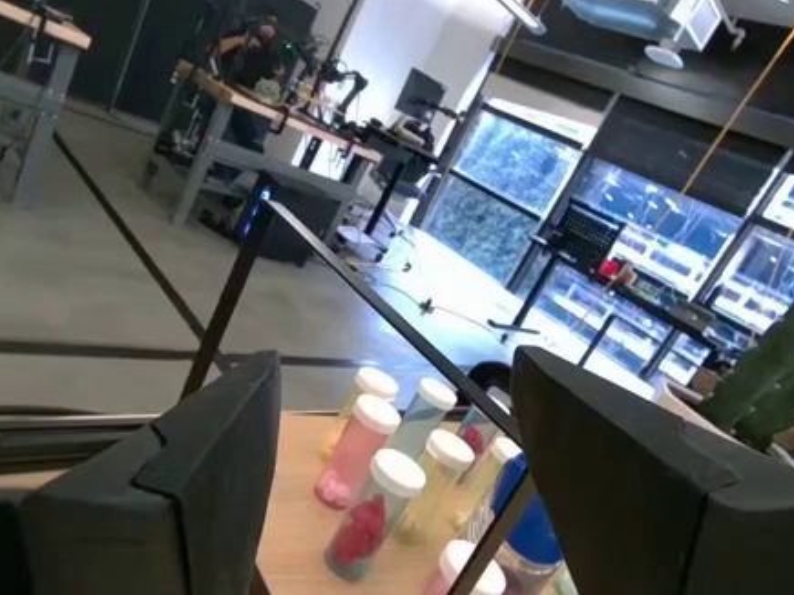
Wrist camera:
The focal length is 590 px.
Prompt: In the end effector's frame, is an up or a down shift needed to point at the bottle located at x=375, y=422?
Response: Down.

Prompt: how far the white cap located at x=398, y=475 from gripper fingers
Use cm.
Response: Approx. 18.2 centimeters.

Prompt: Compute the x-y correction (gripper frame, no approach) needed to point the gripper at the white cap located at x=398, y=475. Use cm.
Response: 1.6 centimeters to the right, 12.7 centimeters down.

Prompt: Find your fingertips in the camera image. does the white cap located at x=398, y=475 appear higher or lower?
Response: Lower.

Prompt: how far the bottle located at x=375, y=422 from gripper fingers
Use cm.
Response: Approx. 21.2 centimeters.

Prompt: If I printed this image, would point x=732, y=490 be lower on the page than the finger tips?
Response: Yes.

